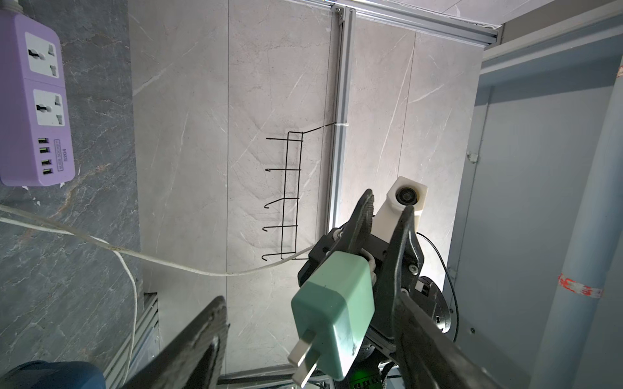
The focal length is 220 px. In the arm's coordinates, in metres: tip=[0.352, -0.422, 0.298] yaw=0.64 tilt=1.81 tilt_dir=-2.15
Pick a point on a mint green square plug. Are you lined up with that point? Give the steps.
Mint green square plug: at (333, 303)
Spot straight below the gripper: (310, 309)
Gap right in the picture ≈ -0.004 m
Gap up in the picture ≈ 0.002 m
Picture right, in the arm's axes = (cos(yaw), sin(yaw)) = (cos(0.64), sin(0.64)) = (0.802, 0.597)
Picture up, in the arm's axes = (-sin(yaw), cos(yaw)) = (-0.597, 0.802)
Move = gap right × picture right + gap up × picture up = -0.004 × (0.802, 0.597) + 0.002 × (-0.597, 0.802) = (-0.004, -0.001) m
Target = tip + move = (0.352, -0.422) + (-0.004, -0.001) = (0.348, -0.423) m
Length of the move = √((-0.004)² + (-0.001)²) = 0.004 m
Lined up (within 0.02 m)? 0.004 < 0.02, so yes
